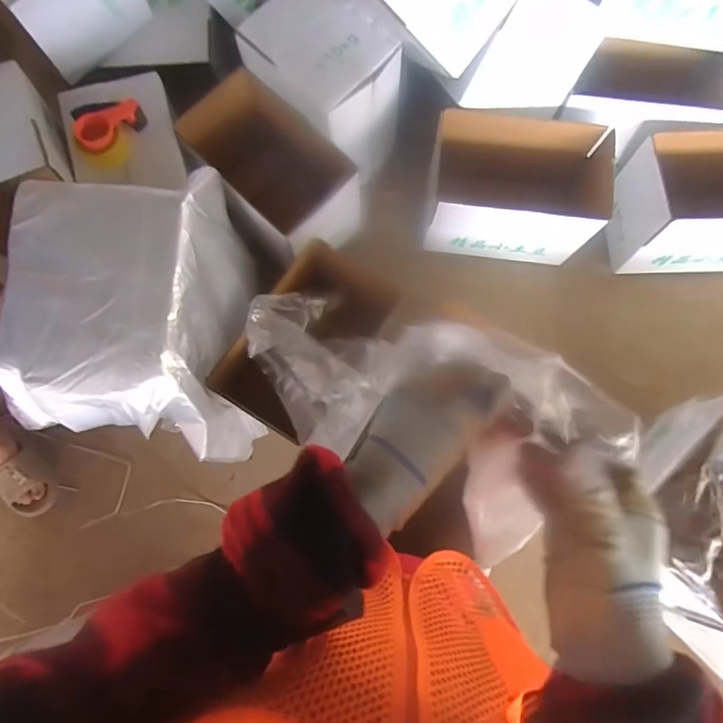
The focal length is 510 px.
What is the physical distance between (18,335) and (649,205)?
1.358 meters

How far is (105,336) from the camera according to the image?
844 mm

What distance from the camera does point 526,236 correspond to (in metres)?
1.308

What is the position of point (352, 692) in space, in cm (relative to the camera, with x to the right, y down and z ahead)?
(-0.6, 19.9, 30.5)

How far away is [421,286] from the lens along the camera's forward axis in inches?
56.23

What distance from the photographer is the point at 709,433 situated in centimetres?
103.5

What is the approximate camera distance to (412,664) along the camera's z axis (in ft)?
1.175

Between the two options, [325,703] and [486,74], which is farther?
[486,74]

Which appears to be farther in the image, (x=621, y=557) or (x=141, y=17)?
(x=141, y=17)

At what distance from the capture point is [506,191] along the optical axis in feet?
4.285

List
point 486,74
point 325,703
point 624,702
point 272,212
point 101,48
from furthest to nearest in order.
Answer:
point 272,212 → point 101,48 → point 486,74 → point 325,703 → point 624,702

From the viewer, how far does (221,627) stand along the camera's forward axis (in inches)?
12.46

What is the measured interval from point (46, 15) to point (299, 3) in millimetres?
586

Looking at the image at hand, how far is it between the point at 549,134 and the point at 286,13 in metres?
0.676

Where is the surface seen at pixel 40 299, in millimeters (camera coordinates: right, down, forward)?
(-536, -104, 846)

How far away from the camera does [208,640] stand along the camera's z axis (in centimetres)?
31.3

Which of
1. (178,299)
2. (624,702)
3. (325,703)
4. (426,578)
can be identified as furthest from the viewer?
(178,299)

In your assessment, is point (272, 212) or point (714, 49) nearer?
point (714, 49)

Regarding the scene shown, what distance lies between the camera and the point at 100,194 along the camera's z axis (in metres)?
0.918

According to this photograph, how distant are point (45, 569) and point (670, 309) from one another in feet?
5.659

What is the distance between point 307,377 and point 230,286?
25.4 cm

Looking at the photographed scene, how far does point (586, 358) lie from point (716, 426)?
1.307 feet

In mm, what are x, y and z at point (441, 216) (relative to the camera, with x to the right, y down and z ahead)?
(200, -361, 1262)
